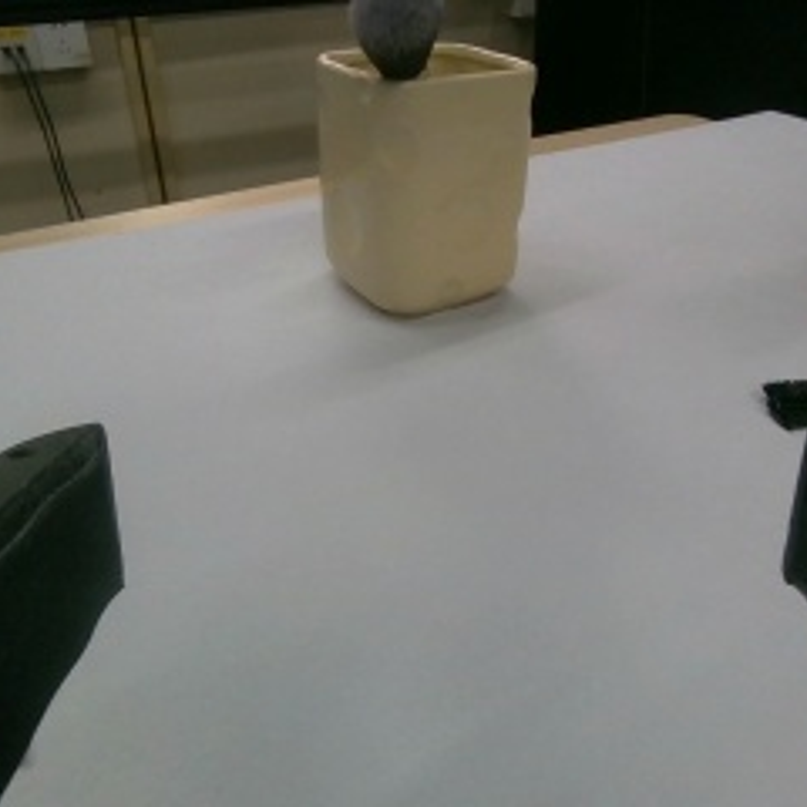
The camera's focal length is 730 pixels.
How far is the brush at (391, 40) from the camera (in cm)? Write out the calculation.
Actual size ≈ 2.6 cm
Opposite edges: (361, 40), (432, 40)
Size in pixels = 432 - 361 = 71 px
Depth = focal length × actual size / size in pixels = 730 × 2.6 / 71 = 26.7 cm
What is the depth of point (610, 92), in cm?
149.2
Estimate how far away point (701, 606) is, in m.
0.212
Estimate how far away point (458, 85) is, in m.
0.296
